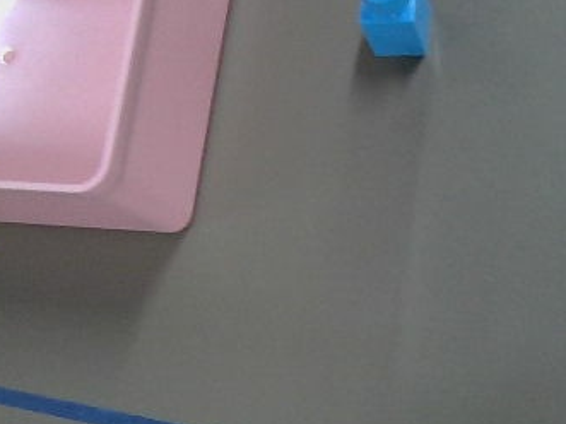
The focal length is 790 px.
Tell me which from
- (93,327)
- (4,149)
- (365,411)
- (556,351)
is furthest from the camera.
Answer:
(4,149)

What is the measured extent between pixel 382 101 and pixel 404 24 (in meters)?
0.059

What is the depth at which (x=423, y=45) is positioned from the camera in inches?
18.25

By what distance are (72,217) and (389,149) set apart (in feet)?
0.612

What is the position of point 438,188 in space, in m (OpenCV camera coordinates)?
(0.090, -0.014, 0.456)

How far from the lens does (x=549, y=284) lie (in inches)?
16.42

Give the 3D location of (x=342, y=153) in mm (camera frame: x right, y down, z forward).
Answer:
(36, -36, 483)

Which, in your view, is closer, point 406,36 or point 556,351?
point 556,351

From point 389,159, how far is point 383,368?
12.4cm

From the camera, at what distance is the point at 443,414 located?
417 mm

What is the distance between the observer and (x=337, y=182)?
47.8cm

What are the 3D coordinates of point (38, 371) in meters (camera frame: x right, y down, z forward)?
(-0.151, 0.101, 0.513)

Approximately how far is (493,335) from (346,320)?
8.5 centimetres

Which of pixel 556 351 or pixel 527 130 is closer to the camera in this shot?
pixel 556 351

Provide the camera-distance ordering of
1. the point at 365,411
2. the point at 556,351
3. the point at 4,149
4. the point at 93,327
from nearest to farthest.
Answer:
the point at 556,351 → the point at 365,411 → the point at 93,327 → the point at 4,149

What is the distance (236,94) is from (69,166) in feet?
0.403

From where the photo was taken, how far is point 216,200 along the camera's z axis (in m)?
0.502

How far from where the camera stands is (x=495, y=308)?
42.4 cm

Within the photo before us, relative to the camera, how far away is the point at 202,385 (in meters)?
0.472

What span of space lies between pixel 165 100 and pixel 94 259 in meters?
0.128

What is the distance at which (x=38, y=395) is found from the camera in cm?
50.7

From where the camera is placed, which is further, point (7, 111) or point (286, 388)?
point (7, 111)

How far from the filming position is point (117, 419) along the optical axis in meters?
0.484
